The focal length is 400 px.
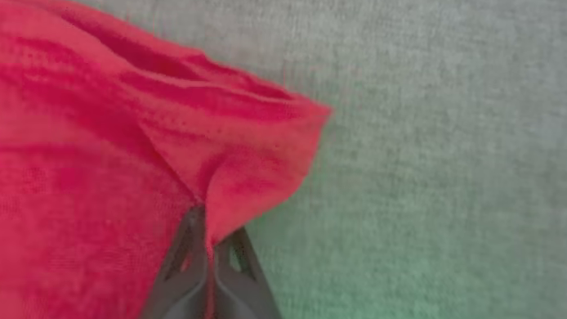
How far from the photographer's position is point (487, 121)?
14.5cm

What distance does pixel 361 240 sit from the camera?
0.425 ft

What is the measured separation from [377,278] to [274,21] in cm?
8.8

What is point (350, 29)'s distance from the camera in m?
0.14

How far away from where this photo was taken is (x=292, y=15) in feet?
0.45

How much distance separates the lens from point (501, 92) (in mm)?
148

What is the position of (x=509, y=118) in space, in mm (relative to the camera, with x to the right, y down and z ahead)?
(73, -14, 147)

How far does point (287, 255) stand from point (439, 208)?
0.05 m

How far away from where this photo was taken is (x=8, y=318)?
8.9 cm

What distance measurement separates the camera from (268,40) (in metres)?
0.14

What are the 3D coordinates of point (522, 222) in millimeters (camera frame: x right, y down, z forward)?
(74, 20, 142)

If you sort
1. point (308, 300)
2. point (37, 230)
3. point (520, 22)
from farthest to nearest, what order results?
point (520, 22), point (308, 300), point (37, 230)

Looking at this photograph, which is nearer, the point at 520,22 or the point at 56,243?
the point at 56,243

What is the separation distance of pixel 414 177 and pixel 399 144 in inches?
0.44

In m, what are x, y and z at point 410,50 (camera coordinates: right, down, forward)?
(0.042, -0.037, 0.144)

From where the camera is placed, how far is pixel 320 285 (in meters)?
0.12

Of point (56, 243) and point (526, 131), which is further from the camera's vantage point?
point (526, 131)

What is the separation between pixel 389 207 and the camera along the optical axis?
13.3 centimetres

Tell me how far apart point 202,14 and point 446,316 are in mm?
122

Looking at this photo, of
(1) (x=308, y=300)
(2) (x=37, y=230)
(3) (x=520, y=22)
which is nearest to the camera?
(2) (x=37, y=230)

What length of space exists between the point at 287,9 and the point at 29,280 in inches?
4.51

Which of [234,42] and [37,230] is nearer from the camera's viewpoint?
[37,230]
